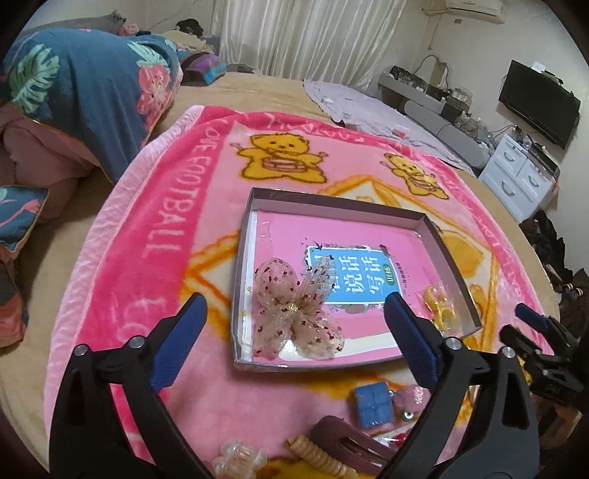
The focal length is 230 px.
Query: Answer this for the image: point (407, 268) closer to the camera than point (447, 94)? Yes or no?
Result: yes
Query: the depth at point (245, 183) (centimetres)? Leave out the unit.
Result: 36.1
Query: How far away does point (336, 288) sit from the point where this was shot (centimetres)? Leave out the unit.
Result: 25.5
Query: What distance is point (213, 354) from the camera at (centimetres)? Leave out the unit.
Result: 18.0
